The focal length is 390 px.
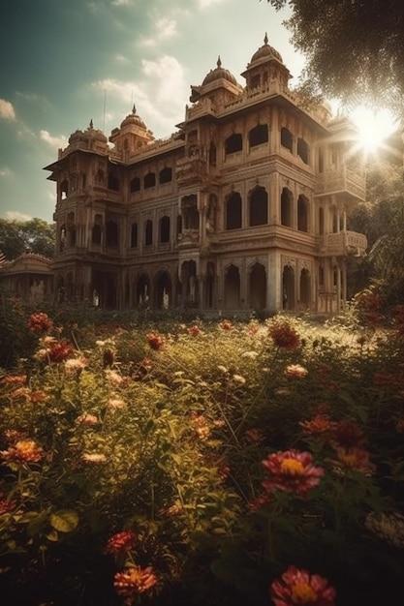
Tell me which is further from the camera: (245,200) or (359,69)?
(245,200)

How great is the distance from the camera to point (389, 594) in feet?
4.26

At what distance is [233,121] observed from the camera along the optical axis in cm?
2030

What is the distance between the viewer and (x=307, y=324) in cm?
996

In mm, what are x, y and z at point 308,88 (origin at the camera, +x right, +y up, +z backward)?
(2743, 5523, -10055)

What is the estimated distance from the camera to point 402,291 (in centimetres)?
752

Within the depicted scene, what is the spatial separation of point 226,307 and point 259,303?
246 centimetres

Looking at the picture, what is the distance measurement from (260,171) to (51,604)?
63.2 feet

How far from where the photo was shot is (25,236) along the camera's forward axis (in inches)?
1827

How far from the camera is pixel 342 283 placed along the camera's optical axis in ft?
70.2

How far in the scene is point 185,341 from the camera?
589cm

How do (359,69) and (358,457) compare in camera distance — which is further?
(359,69)

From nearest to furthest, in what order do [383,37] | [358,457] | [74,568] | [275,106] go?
[358,457] → [74,568] → [383,37] → [275,106]

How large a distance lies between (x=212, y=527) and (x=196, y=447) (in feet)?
2.41

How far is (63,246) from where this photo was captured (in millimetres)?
28719

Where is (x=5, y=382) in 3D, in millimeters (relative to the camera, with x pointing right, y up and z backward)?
(-1616, -657, -3211)

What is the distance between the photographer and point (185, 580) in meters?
1.56

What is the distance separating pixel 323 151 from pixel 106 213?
1417 centimetres

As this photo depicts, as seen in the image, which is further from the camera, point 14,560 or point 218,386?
point 218,386

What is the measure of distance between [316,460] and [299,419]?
1.12m

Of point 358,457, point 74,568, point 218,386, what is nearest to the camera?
point 358,457

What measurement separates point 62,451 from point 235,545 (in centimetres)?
121

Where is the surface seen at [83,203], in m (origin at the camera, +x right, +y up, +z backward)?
(-7.75, 6.51, -25.62)
